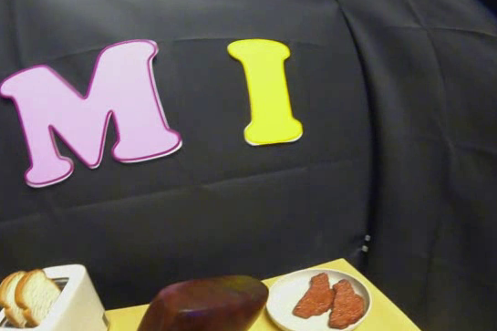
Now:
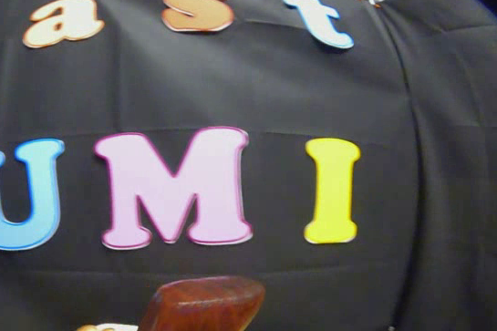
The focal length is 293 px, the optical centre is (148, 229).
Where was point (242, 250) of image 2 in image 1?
[175, 161]
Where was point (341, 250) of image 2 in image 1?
[289, 151]
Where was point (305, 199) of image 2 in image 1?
[236, 100]
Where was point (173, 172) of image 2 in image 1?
[83, 94]
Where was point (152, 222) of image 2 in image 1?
[71, 150]
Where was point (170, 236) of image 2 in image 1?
[93, 160]
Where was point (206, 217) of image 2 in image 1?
[127, 132]
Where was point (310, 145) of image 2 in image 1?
[232, 47]
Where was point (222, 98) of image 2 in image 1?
[127, 17]
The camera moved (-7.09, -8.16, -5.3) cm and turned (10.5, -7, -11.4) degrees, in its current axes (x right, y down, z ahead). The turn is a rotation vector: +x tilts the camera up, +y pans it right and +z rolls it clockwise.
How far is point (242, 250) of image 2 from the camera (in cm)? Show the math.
Match in image 1: (175, 161)
Lens distortion: too large to triangulate
Depth ≈ 67.8 cm
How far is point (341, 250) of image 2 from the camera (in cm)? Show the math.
Match in image 1: (289, 151)
Lens distortion: too large to triangulate
Depth ≈ 66.3 cm
